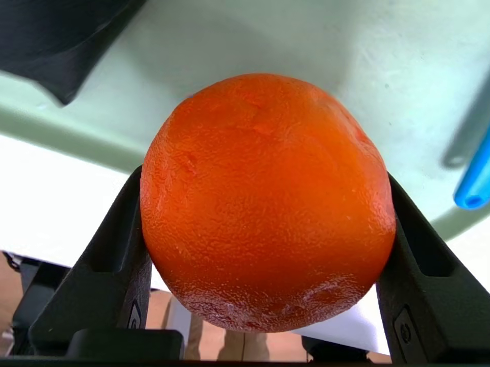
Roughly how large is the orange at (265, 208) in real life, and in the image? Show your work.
Real size ≈ 6.7 cm
Opposite edges: (243, 75), (286, 329)
Apparent size = √((286 - 243)² + (329 - 75)²) = 258 px
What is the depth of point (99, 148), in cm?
16.4
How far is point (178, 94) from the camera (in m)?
0.143
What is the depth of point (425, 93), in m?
0.134
